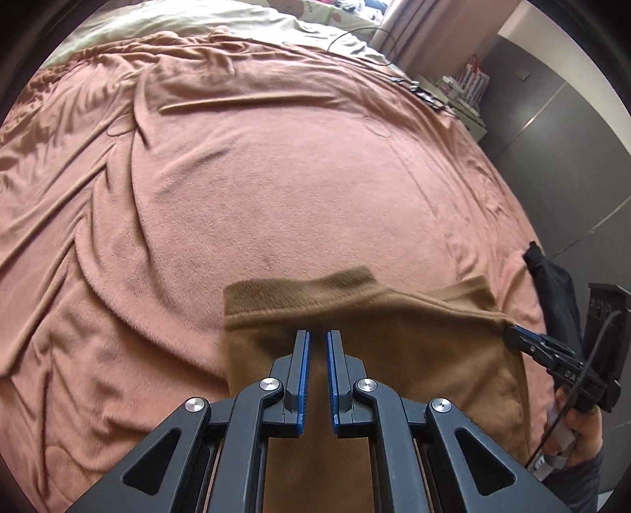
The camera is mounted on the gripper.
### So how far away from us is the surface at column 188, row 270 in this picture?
146 mm

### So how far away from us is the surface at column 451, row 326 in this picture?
163 mm

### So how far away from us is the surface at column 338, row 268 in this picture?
187 mm

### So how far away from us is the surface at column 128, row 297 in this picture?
120 mm

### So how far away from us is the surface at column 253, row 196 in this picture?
192 mm

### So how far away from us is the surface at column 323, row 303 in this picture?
130 mm

